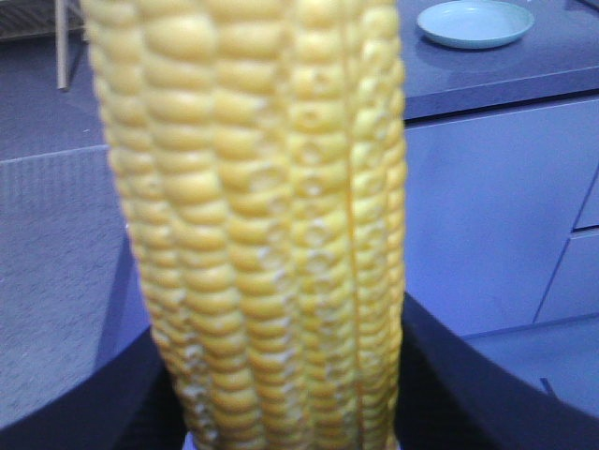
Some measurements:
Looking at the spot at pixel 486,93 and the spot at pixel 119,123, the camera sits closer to the spot at pixel 119,123.
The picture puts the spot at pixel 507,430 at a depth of 63 mm.
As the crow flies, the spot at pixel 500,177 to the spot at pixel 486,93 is 190 mm.
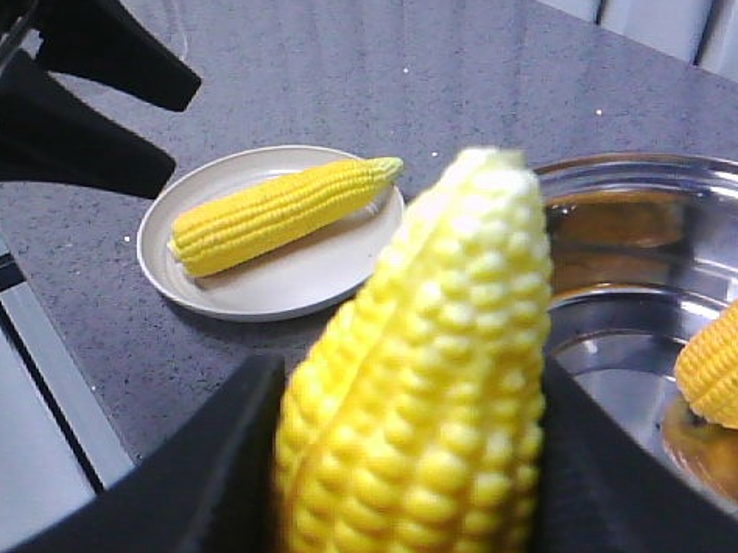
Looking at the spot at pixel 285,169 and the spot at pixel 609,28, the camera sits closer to the spot at pixel 285,169.
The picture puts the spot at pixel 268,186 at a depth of 552 mm.
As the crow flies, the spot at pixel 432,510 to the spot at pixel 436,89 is 682 mm.
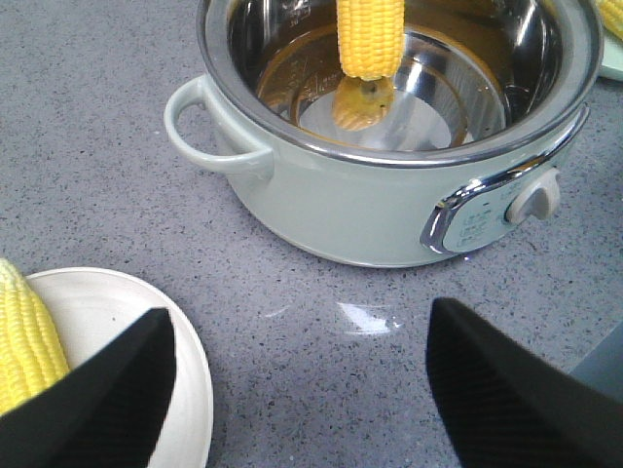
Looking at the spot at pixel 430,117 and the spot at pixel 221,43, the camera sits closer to the spot at pixel 221,43.
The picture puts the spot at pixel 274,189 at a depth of 291 mm.
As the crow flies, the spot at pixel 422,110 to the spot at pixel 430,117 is 9 mm.
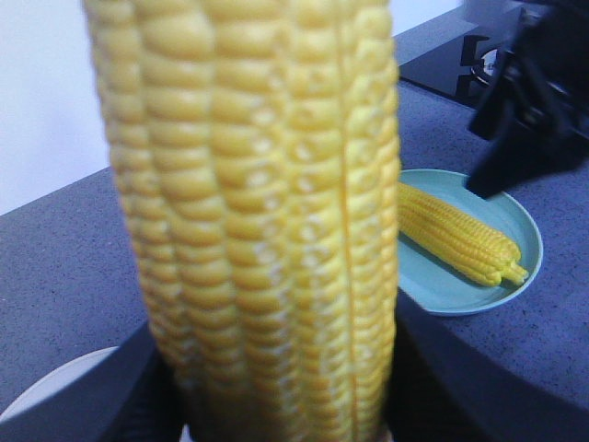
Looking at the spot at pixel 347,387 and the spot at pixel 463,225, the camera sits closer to the spot at pixel 347,387.
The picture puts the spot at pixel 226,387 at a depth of 86 mm.
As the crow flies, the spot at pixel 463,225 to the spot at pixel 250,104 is 405 mm.
